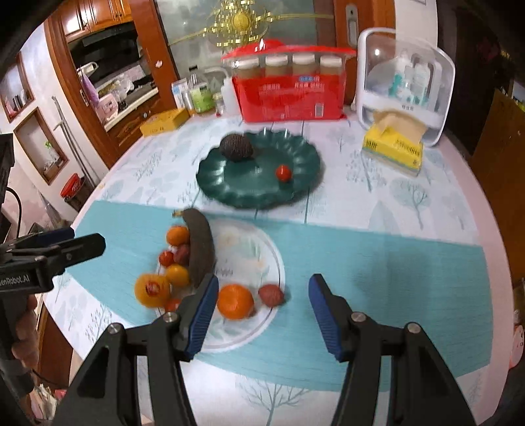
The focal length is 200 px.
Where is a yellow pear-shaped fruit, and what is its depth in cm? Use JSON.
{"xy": [153, 290], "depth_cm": 22.2}
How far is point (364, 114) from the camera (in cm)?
41.0
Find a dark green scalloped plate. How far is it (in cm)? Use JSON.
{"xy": [243, 187], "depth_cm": 35.9}
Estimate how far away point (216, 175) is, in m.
0.386
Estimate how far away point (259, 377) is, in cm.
18.5
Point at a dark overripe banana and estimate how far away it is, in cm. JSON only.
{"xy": [200, 246], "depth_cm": 26.7}
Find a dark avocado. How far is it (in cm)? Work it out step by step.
Pixel: (236, 147)
Edges: (219, 150), (251, 143)
Apparent size = sqrt((251 - 219)^2 + (150 - 143)^2) = 33 px
True size: about 6.5 cm
Distance from the camera = focal length * true size / apparent size = 200 * 6.5 / 33 = 39.4 cm
